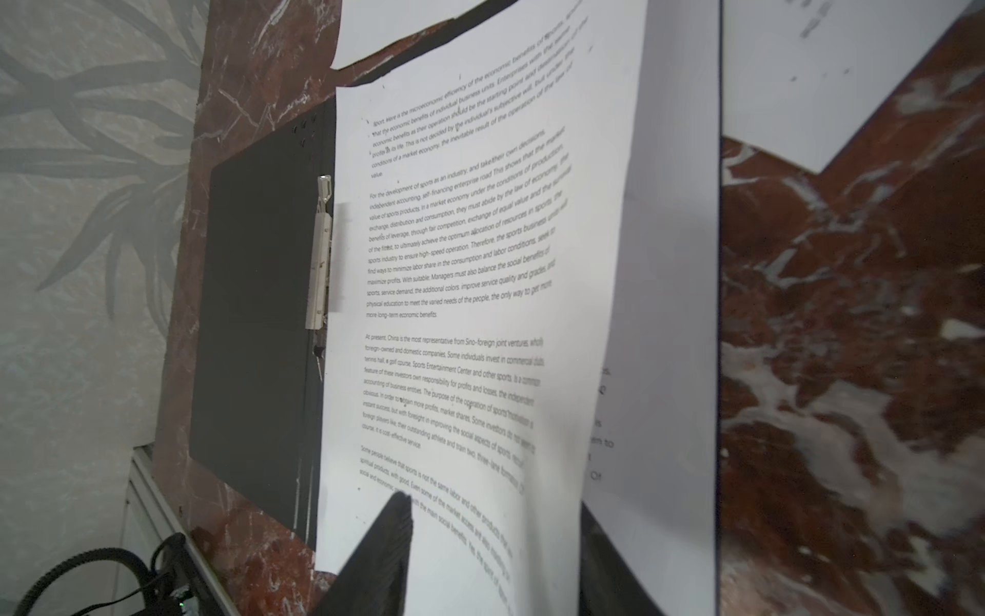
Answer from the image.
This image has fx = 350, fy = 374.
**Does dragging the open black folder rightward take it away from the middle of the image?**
no

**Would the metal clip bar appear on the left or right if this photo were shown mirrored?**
right

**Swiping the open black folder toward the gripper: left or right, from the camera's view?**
right

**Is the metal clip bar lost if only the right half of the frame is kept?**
yes

